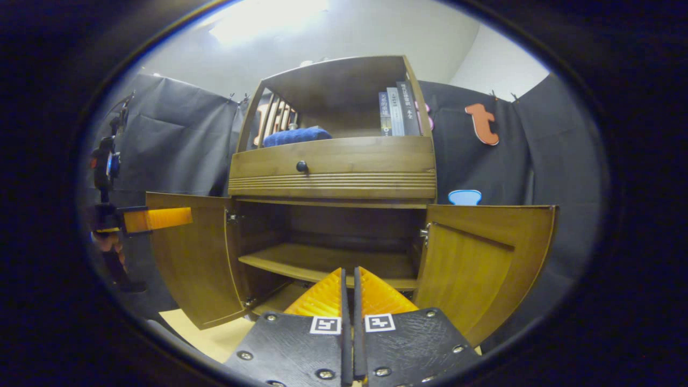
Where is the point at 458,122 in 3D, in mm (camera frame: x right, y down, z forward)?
(545, -410, 602)

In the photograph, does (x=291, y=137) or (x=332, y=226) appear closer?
(x=291, y=137)

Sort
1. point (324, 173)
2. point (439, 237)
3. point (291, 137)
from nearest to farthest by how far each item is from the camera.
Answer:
point (439, 237), point (324, 173), point (291, 137)

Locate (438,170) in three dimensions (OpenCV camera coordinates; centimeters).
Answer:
(40.3, -13.4, 63.9)

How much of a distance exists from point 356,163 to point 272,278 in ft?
1.966

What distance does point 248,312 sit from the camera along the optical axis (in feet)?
1.328

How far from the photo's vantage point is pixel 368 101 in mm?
656

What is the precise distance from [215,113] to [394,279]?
4.017ft

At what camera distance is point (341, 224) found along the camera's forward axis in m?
0.628

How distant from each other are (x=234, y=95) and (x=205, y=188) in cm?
81.0

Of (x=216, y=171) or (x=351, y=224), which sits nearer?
(x=351, y=224)

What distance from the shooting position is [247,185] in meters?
0.390

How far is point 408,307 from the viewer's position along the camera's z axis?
76 mm

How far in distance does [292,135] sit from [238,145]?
0.210 metres

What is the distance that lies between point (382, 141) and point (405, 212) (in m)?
0.335

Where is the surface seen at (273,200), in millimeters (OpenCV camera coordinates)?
(-164, 4, 376)

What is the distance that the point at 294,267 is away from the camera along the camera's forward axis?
1.412ft

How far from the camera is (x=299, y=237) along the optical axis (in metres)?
0.675

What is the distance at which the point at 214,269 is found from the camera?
341mm

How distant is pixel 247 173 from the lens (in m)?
0.395

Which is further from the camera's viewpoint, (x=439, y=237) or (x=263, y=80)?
(x=263, y=80)

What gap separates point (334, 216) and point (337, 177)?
334 millimetres

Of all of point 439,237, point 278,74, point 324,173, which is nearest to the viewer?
point 439,237
